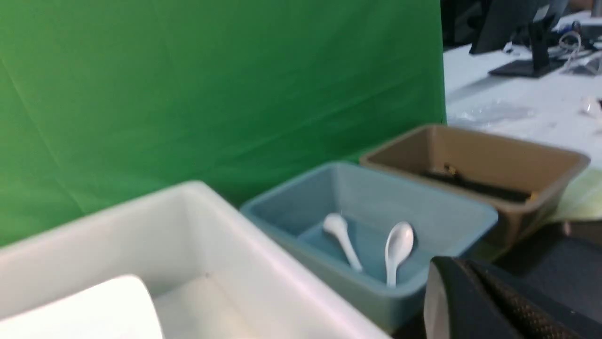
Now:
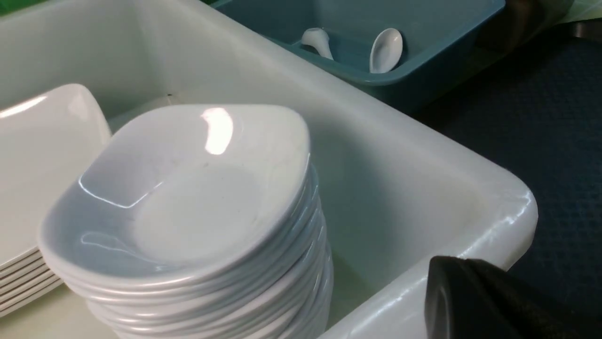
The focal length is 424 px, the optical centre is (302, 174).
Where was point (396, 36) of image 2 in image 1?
[407, 229]
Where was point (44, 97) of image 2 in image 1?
[104, 287]
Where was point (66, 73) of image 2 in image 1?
[123, 261]
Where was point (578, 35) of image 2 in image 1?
[567, 233]
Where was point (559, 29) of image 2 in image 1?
[550, 228]
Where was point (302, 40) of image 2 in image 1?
[324, 226]
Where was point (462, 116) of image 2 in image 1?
hidden
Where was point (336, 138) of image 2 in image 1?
out of view
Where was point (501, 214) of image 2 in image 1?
out of view
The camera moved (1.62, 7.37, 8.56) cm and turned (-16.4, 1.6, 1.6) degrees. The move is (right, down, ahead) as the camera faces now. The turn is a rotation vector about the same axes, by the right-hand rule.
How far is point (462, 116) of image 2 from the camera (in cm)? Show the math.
Match in image 1: hidden, so can't triangulate
Estimated depth ~ 46.0 cm
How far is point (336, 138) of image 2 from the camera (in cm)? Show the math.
Match in image 1: out of view, so can't triangulate
Estimated depth ~ 27.5 cm
